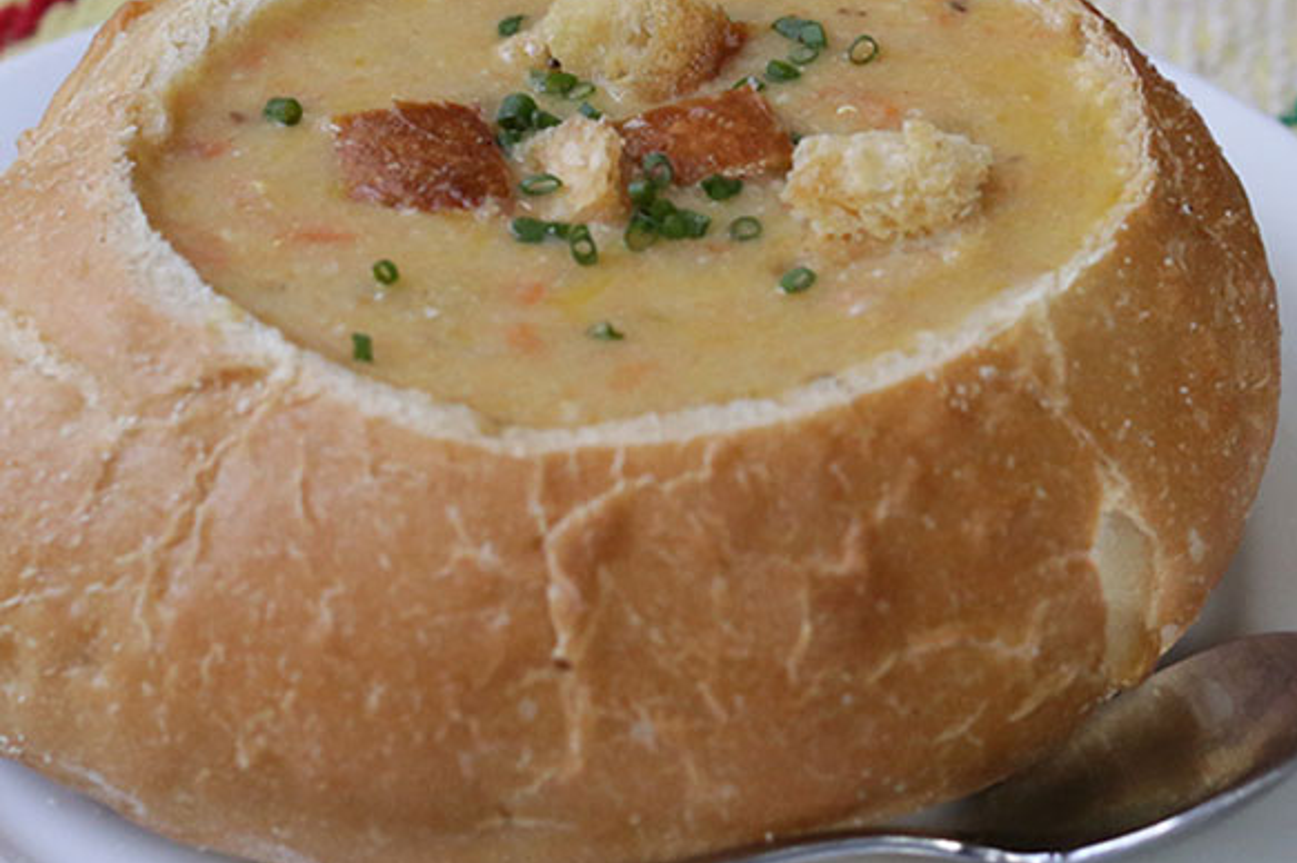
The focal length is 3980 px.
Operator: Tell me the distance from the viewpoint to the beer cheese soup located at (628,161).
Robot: Around 42.4 centimetres.
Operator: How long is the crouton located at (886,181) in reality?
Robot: Around 2.2 centimetres.
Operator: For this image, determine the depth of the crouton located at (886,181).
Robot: Around 41.6 centimetres.
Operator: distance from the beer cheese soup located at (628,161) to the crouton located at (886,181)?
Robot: Around 2.9 centimetres.
